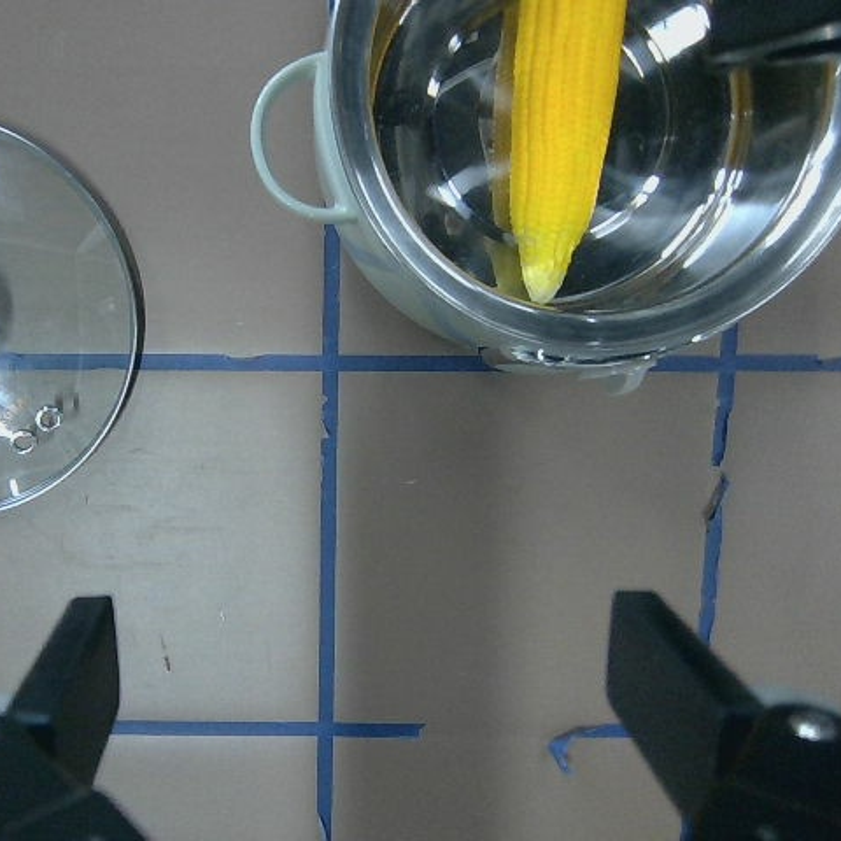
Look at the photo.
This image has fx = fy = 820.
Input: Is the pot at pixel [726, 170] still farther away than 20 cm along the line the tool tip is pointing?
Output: Yes
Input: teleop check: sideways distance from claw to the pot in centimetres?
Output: right 19.3
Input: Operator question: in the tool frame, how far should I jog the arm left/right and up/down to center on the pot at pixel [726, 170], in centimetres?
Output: right 19.3 and up 10.7
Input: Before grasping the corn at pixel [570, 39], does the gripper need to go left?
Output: No
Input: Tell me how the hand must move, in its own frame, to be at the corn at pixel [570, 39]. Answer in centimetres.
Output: right 10.7, up 16.5 and forward 26.2
